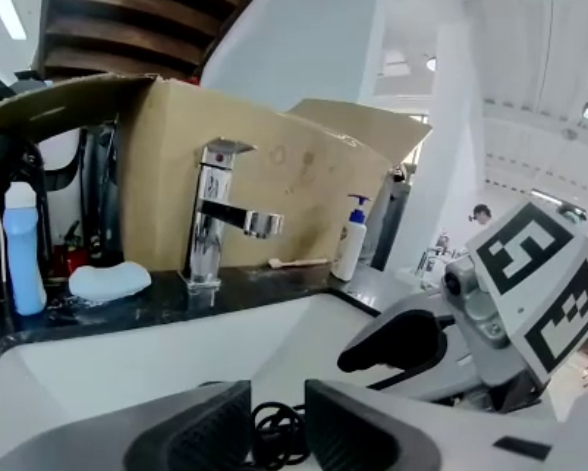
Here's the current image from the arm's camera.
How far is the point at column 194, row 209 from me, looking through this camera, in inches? 10.0
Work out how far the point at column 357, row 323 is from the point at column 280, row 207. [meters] 0.233
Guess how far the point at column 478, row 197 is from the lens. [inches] 178.6
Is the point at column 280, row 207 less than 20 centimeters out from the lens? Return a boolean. false
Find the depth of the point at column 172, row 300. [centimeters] 21.8
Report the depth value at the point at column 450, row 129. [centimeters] 127.3
